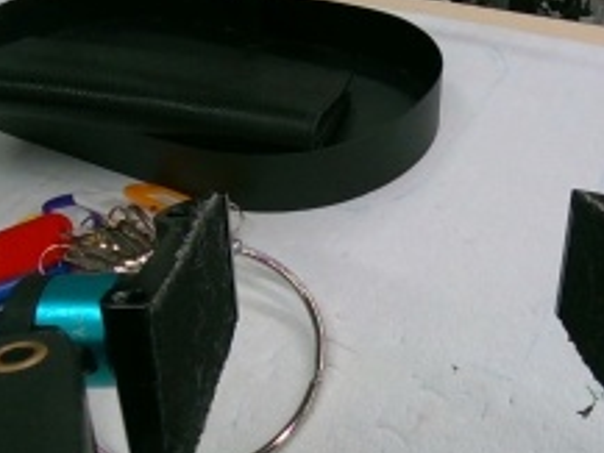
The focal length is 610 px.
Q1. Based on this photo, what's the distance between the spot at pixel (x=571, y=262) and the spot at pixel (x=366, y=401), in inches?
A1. Just about 4.0in.

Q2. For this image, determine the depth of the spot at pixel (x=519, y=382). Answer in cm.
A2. Close to 18.6cm.

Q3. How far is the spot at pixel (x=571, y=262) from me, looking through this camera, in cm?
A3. Estimated at 10.4cm.

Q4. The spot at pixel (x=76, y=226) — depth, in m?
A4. Looks like 0.267m.

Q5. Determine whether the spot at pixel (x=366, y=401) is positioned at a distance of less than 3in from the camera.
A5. No

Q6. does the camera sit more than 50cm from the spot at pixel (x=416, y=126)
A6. No

